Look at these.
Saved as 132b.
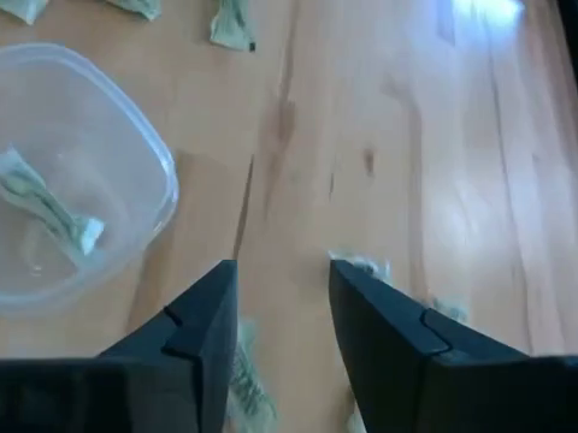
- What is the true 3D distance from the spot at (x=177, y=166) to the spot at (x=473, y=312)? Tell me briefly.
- approx 21.6 centimeters
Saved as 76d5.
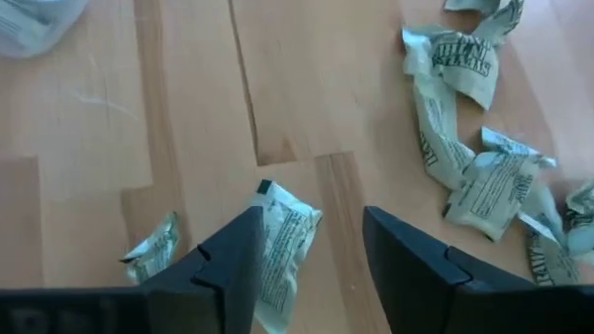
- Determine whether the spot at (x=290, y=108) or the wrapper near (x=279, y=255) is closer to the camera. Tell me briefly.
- The wrapper near (x=279, y=255) is in front.
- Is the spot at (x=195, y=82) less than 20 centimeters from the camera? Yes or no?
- yes
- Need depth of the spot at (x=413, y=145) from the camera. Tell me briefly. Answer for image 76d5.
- Depth: 14.9 centimeters.
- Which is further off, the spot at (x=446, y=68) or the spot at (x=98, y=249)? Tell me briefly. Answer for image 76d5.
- It's the spot at (x=446, y=68).
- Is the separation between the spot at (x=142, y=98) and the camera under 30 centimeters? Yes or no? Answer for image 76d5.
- yes
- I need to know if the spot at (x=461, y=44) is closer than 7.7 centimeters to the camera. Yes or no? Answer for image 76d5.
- no
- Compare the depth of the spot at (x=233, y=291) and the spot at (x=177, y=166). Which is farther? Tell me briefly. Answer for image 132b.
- The spot at (x=177, y=166) is further.
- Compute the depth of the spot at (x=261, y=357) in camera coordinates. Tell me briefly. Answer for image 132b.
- Somewhere near 19.6 centimeters.
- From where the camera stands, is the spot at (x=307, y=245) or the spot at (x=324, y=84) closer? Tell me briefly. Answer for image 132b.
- Closer: the spot at (x=307, y=245)
